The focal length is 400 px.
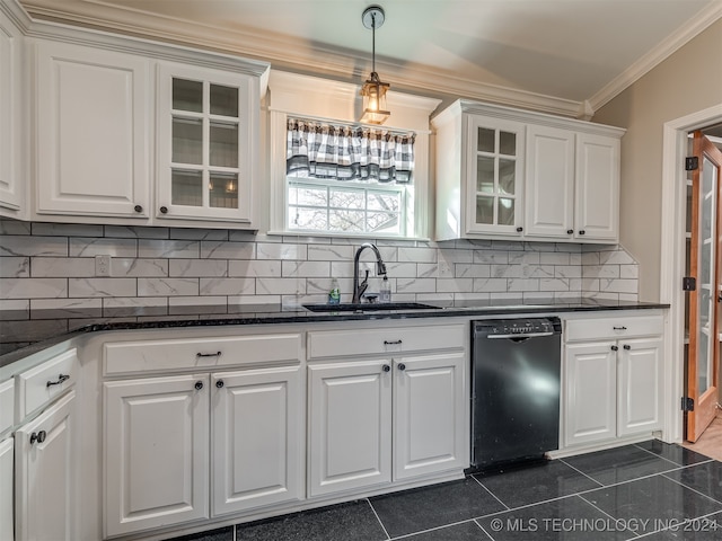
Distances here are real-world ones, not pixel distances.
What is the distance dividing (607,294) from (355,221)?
2.08m

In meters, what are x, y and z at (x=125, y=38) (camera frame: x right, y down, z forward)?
(-1.10, -1.09, 1.87)

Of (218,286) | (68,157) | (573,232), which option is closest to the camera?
(68,157)

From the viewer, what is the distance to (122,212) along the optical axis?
191 centimetres

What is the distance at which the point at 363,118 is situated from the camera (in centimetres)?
234

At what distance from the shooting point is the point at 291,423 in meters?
1.84

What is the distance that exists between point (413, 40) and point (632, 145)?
1.82 m

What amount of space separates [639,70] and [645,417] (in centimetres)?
244

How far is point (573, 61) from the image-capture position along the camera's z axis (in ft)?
9.27

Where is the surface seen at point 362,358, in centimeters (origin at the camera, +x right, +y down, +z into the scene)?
(1, 44, 196)

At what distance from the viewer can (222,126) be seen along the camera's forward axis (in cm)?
207

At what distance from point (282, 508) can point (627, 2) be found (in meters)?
3.40

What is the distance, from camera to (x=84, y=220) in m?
1.87

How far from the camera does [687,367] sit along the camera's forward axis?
2.75 m

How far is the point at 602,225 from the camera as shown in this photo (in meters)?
2.96

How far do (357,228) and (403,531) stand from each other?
1.75 m

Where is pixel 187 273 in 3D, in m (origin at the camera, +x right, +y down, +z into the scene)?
(-0.99, 0.02, 2.28)

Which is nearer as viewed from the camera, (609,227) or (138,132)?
(138,132)

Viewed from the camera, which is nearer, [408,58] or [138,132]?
[138,132]

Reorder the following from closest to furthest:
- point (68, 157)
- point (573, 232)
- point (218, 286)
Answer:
point (68, 157), point (218, 286), point (573, 232)

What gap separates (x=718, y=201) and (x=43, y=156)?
168 inches

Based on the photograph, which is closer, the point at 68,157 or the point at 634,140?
the point at 68,157

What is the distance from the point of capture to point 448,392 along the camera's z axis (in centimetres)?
212
